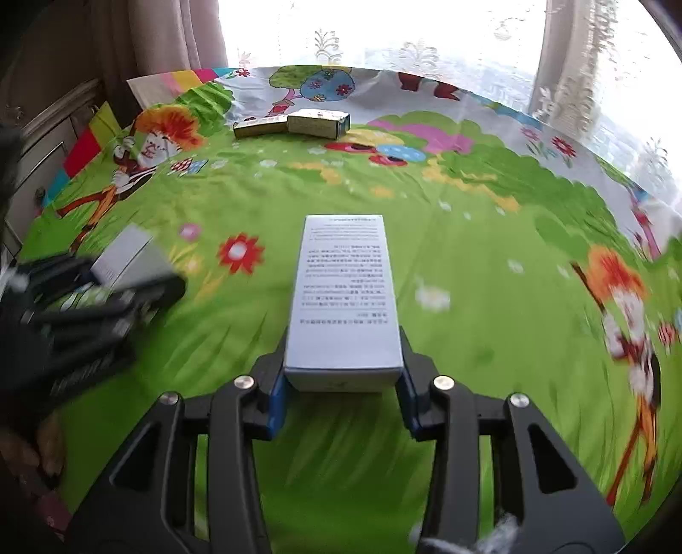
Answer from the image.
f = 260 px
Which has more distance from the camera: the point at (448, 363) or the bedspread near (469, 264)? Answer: bedspread near (469, 264)
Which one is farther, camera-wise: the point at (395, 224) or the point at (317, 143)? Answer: point at (317, 143)
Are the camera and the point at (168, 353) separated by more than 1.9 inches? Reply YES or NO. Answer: YES
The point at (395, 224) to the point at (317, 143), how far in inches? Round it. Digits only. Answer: 6
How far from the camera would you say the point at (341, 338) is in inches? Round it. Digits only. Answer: 3
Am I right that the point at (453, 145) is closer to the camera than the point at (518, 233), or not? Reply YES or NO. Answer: NO
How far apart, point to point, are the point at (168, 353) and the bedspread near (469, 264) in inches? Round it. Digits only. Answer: 8
